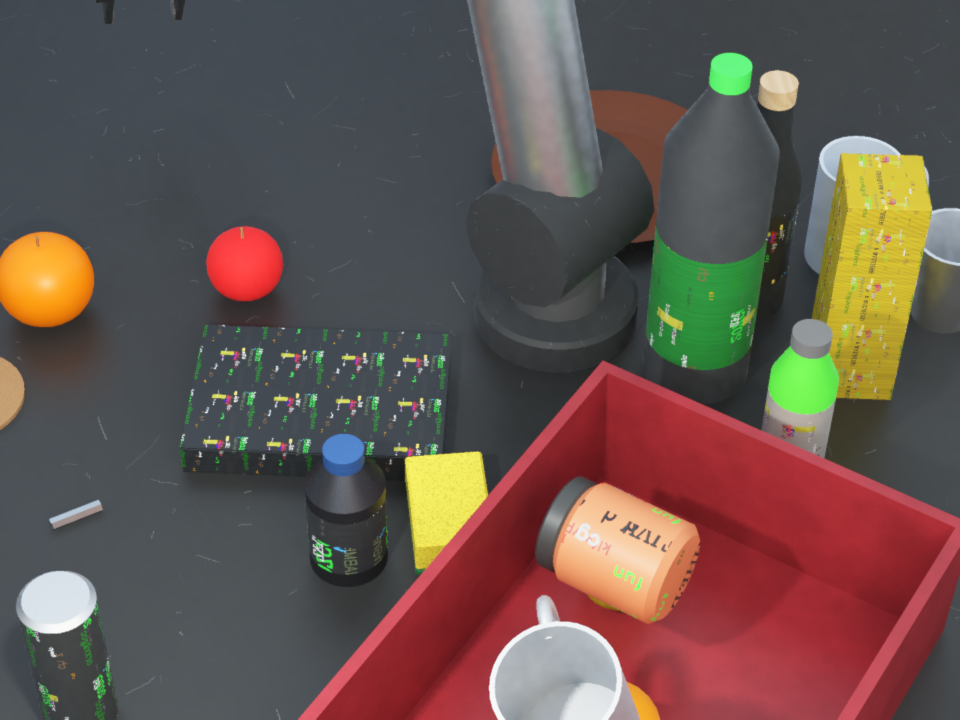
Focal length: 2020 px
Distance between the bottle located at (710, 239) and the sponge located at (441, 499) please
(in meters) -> 0.29m.
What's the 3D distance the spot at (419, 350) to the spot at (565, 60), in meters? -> 0.28m.
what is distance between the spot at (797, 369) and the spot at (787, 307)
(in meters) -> 0.24m.
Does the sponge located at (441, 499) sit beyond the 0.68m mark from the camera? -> Yes.
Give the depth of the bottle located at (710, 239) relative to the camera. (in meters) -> 1.54m.
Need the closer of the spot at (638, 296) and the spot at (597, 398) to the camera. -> The spot at (597, 398).
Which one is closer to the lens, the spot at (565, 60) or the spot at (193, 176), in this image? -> The spot at (565, 60).
